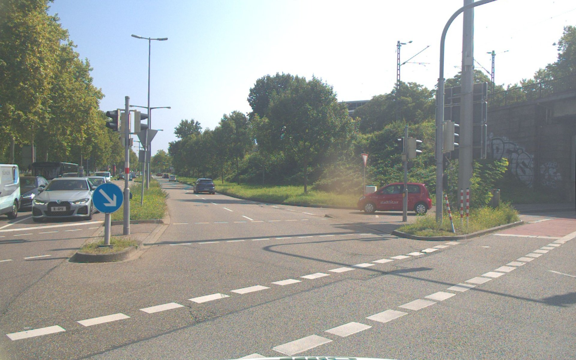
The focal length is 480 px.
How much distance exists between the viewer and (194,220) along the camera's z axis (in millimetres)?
17699

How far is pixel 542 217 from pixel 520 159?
13374 millimetres

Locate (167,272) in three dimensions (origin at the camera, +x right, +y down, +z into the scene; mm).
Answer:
(-2054, 1501, 7968)

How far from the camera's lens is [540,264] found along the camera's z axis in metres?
9.09

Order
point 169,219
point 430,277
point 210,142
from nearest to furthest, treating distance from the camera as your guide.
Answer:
point 430,277
point 169,219
point 210,142

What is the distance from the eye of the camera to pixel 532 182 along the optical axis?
31.9m

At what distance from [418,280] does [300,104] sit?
27991mm

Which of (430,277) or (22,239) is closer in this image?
(430,277)

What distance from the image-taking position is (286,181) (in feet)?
165

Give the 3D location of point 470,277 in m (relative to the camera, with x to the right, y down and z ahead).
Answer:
(2.86, 1.53, 7.77)

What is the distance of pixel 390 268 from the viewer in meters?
8.63

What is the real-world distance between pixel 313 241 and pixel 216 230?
3.66m

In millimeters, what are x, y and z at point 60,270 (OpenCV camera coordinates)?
(-3956, 1509, 8253)

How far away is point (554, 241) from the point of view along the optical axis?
12415 millimetres

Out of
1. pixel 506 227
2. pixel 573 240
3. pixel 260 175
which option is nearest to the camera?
pixel 573 240

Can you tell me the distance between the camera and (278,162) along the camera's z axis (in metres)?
57.2

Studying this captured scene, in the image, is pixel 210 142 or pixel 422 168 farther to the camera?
pixel 210 142

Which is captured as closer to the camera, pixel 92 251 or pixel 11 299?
pixel 11 299

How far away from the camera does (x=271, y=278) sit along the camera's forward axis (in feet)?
25.0

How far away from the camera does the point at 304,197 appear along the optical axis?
30.6 meters

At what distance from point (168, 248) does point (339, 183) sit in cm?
2628

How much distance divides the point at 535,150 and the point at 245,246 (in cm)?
2685

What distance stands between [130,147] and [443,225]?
9036 millimetres
